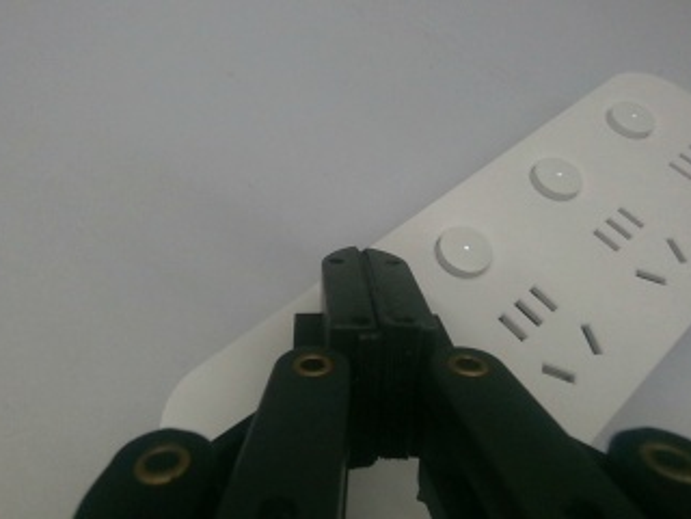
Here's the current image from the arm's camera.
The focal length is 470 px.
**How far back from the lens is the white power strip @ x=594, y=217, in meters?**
0.14 meters.

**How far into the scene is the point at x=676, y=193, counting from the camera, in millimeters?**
153 millimeters.

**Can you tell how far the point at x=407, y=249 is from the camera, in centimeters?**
13 centimeters.

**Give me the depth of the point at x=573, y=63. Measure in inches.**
9 inches.

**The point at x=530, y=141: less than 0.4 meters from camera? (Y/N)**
Y.

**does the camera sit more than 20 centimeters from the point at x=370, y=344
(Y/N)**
N.

